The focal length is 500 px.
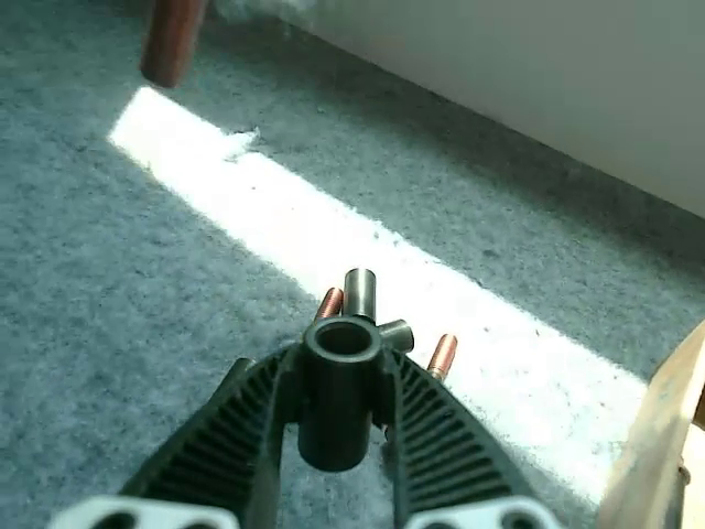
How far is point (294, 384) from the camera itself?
0.111 m

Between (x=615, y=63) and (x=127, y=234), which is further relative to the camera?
(x=615, y=63)

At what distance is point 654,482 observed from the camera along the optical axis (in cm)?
17.3

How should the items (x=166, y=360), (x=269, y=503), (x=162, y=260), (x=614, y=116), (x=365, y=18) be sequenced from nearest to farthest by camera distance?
(x=269, y=503)
(x=166, y=360)
(x=162, y=260)
(x=614, y=116)
(x=365, y=18)

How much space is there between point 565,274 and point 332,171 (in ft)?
0.566

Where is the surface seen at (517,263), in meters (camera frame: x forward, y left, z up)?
(0.318, -0.097, 0.001)

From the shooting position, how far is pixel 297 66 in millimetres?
465

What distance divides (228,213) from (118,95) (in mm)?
158

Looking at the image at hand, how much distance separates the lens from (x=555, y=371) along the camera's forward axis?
26.1 centimetres

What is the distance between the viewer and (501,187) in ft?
1.245

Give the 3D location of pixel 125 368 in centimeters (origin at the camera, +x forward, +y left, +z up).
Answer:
(22.1, 10.6, -4.6)

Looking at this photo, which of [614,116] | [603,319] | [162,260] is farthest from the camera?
[614,116]

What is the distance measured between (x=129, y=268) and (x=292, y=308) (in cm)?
8.8

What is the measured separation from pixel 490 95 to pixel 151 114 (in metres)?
0.286

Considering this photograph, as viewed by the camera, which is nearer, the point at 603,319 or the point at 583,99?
the point at 603,319

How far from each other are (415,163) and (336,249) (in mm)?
122

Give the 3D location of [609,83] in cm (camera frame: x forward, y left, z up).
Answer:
(38.9, -19.1, 14.2)

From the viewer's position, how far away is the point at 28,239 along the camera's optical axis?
0.263 m

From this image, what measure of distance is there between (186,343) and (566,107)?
0.354 m

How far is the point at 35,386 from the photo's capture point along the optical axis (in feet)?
0.683

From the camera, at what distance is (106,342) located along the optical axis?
228mm

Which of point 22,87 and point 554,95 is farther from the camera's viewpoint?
point 554,95

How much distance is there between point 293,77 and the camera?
1.471 ft
